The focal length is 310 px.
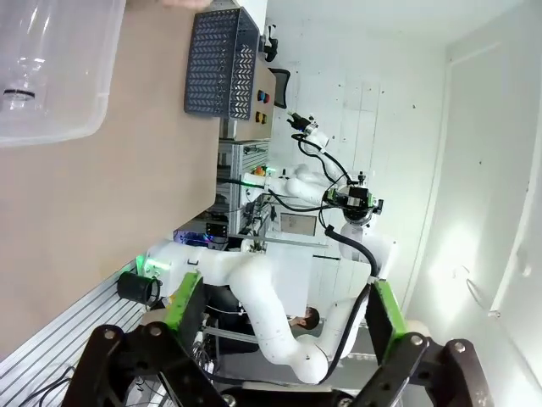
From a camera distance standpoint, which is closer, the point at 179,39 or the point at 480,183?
the point at 179,39

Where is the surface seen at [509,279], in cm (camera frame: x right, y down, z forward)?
(166.3, 49.8, 164.7)

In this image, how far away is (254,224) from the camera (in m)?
2.390

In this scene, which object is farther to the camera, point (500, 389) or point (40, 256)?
point (500, 389)

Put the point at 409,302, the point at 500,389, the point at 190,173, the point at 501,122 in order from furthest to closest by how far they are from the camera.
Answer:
the point at 409,302, the point at 501,122, the point at 500,389, the point at 190,173

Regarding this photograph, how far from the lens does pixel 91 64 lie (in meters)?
0.393

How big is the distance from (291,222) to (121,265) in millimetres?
2145

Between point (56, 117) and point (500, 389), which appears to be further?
point (500, 389)

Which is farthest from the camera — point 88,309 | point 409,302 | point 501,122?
point 409,302

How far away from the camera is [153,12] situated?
0.517 m

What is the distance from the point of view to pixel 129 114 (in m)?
0.530

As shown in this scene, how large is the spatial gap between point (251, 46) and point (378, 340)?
896mm

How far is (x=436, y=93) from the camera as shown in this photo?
8.939ft

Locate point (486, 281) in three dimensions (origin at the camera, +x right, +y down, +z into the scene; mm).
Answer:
(1650, 560, 1905)

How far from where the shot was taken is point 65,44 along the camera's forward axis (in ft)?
1.070

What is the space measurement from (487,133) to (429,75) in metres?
0.985

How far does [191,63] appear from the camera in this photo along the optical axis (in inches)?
27.90

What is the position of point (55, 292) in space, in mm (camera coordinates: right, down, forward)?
(-336, 132, 382)

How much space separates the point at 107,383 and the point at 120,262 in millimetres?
556

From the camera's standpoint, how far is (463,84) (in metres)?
2.429

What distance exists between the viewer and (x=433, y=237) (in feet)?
9.575

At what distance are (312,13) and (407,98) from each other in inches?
52.34

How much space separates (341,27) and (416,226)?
2.244 m
